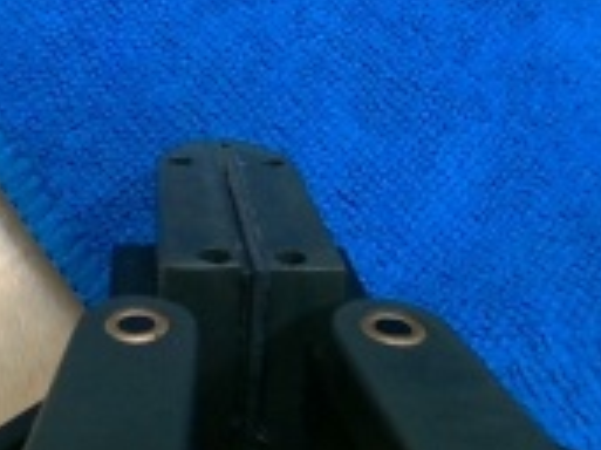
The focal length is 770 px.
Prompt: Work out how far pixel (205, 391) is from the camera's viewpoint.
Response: 8.3 centimetres

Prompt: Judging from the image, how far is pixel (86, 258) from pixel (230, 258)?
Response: 3.1 centimetres

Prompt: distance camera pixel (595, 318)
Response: 12.7 centimetres

